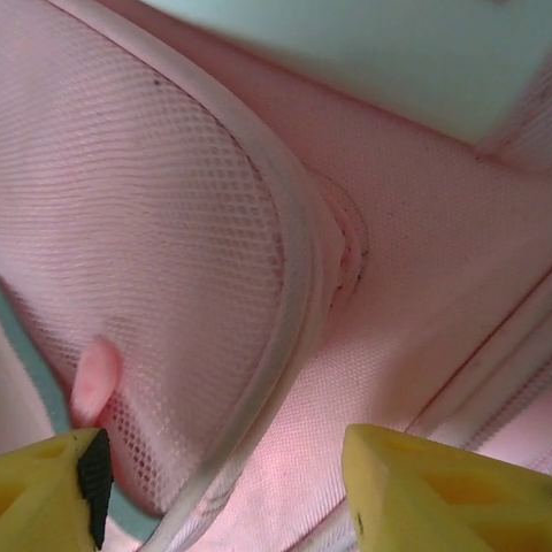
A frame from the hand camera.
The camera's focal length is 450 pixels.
Am I, at my fingertips, closer than 20 mm to the backpack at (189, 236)?
=> no
